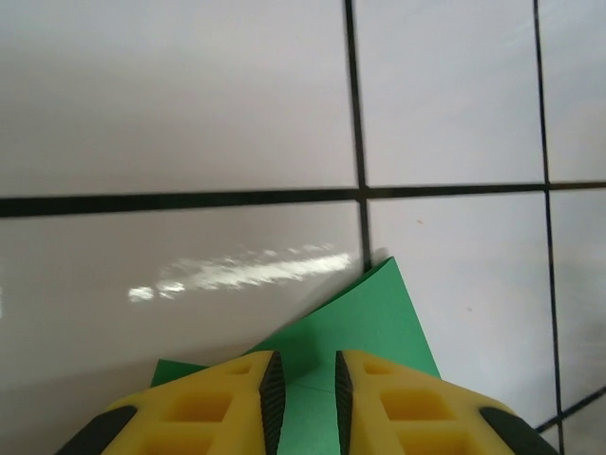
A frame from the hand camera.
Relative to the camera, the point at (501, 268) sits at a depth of 143 mm.
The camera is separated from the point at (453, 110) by 131 mm.
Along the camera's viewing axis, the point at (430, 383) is 72 mm out.
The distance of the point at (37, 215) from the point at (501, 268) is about 147 mm.
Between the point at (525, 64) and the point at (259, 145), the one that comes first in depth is the point at (259, 145).
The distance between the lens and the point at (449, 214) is 129 mm.
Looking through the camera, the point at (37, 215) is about 72 mm away.
